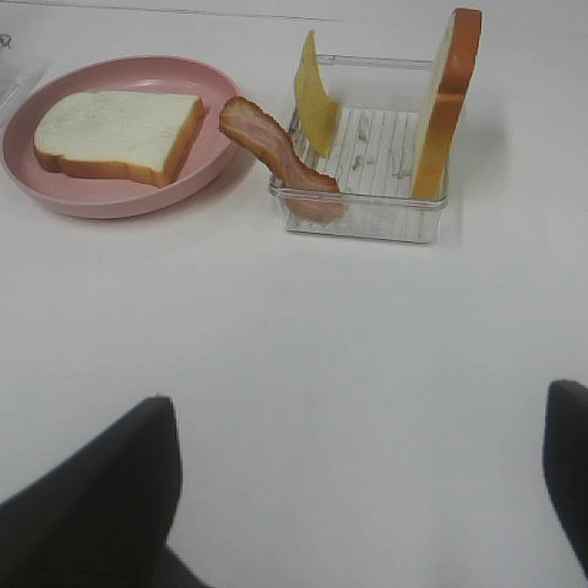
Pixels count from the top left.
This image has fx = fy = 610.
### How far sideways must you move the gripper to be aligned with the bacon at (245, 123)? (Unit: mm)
Left: 71 millimeters

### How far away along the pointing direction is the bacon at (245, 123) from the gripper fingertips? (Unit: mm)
Roughly 357 millimeters

